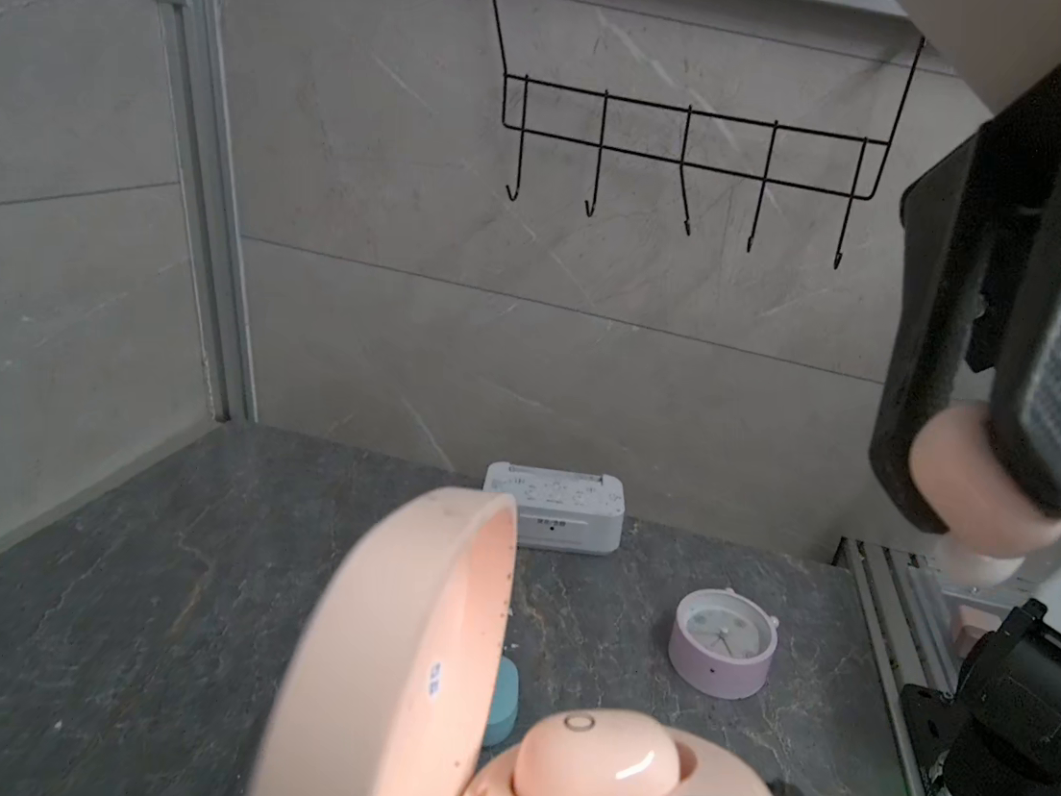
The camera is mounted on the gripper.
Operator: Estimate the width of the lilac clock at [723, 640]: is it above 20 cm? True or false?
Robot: False.
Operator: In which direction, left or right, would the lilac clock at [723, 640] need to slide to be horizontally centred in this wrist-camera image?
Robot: left
